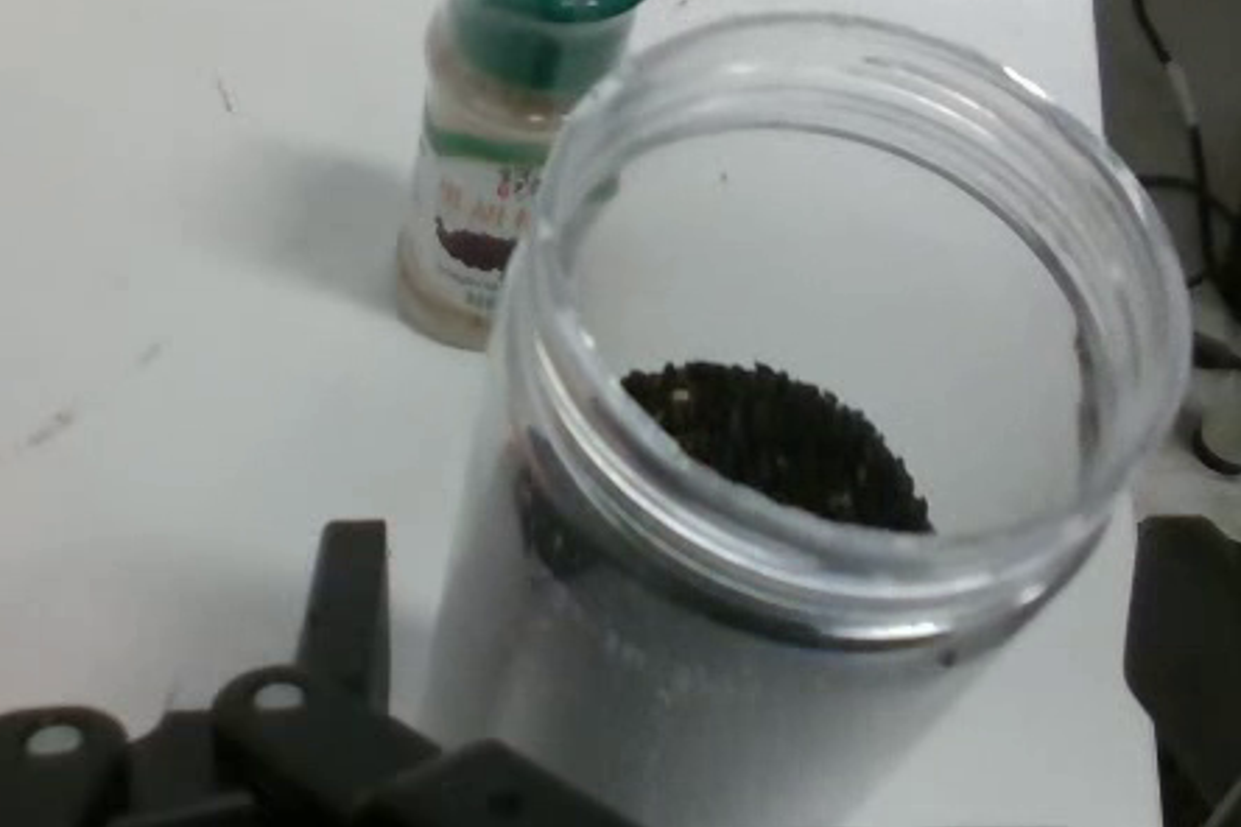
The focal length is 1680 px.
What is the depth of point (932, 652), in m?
0.157
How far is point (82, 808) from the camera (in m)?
0.120
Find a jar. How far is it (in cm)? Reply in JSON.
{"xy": [837, 199], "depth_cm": 18.3}
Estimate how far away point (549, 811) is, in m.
0.112
